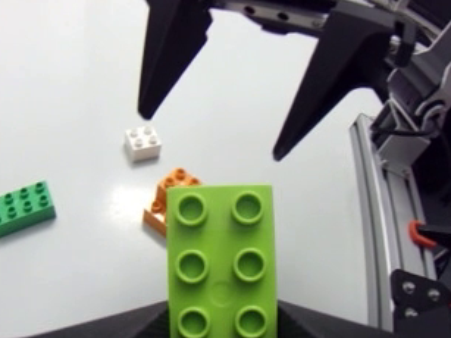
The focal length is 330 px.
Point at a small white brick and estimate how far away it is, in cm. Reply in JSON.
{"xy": [143, 143], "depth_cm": 33.6}
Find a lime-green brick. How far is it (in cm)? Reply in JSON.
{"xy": [224, 287], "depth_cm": 9.6}
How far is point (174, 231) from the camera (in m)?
0.10
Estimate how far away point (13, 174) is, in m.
0.30
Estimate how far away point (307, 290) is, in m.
0.31
